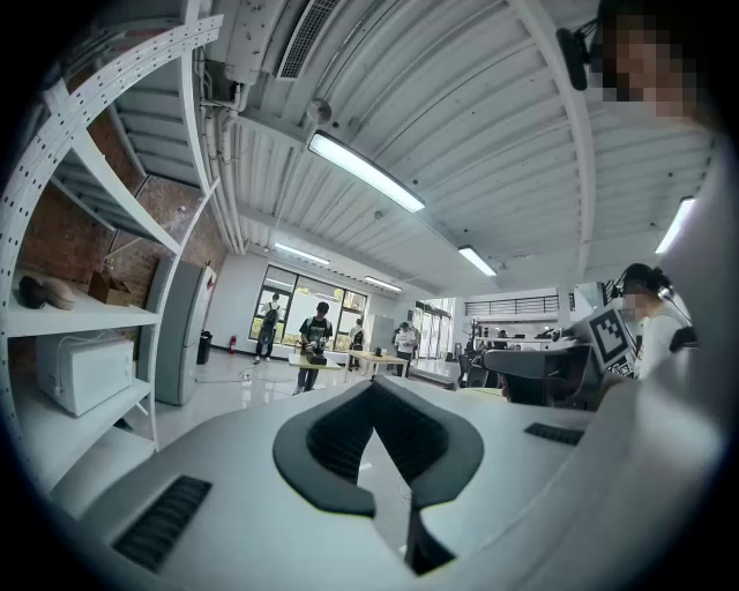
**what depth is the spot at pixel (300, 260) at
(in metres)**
about 4.740m

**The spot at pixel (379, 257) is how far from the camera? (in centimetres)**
about 380.7cm

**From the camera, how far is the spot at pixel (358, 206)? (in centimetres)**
about 229.0cm

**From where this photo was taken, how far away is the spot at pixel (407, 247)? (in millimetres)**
about 3166mm

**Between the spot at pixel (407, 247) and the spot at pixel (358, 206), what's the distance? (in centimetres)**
about 127.7cm

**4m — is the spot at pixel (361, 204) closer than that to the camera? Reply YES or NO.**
YES

